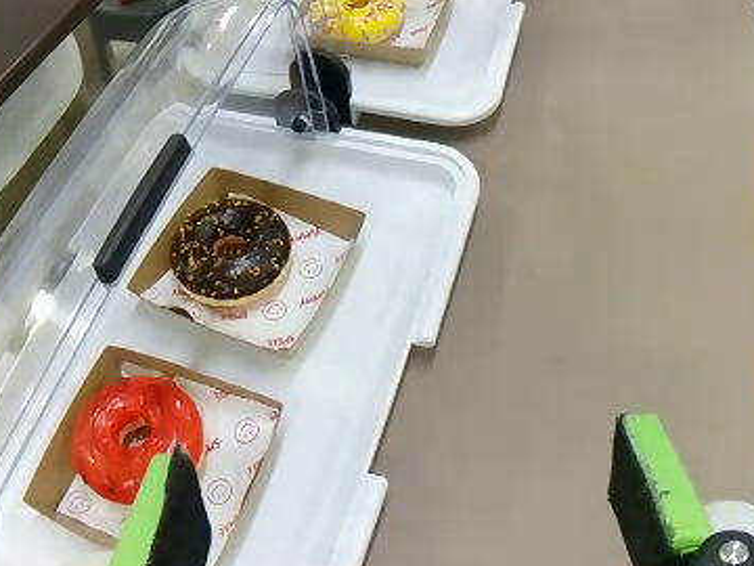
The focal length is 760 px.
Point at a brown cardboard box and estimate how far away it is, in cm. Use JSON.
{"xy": [53, 479], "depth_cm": 47.6}
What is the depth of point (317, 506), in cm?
46.7
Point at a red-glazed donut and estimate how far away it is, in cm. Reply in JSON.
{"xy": [137, 418], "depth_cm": 48.5}
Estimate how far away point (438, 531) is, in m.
0.46
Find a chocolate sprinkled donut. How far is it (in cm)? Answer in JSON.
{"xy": [235, 248], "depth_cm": 56.9}
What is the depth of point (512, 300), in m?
0.55
